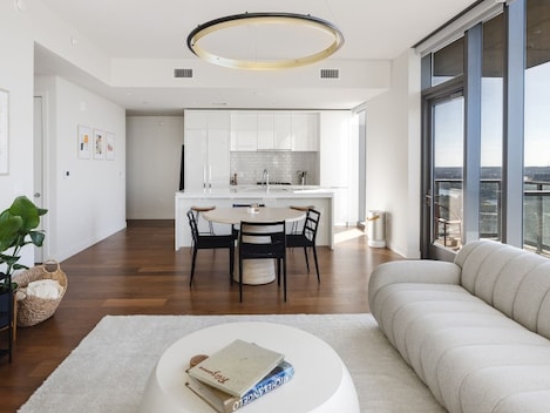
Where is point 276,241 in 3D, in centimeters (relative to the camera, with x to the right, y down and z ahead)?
(0, 33, 360)

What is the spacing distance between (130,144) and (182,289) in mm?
5433

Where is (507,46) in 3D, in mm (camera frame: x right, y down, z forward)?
(2106, -1467, 3280)

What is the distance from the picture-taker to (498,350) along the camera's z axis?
1.76 meters

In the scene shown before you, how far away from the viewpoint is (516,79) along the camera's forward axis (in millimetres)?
3304

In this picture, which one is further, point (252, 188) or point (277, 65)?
point (252, 188)

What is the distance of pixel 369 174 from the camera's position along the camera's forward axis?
650cm

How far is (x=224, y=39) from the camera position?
4.46 m

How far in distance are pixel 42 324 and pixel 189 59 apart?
13.3 ft

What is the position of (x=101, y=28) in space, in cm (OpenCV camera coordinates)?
(-208, -213, 405)

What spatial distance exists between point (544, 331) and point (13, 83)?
4130mm

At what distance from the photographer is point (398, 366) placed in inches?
95.0

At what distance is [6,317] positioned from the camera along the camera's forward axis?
2.51 meters

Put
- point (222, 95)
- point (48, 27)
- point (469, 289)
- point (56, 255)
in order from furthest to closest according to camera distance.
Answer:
point (222, 95) → point (56, 255) → point (48, 27) → point (469, 289)

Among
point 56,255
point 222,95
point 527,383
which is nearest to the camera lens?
point 527,383

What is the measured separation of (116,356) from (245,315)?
1.09 metres

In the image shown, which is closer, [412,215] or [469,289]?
[469,289]

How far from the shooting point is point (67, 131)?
4.80 metres

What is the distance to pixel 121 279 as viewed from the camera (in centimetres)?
407

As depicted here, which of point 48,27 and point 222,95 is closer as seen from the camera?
point 48,27

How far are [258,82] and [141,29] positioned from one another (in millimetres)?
1934

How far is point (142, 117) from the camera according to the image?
8041mm

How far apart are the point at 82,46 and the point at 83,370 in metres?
3.75
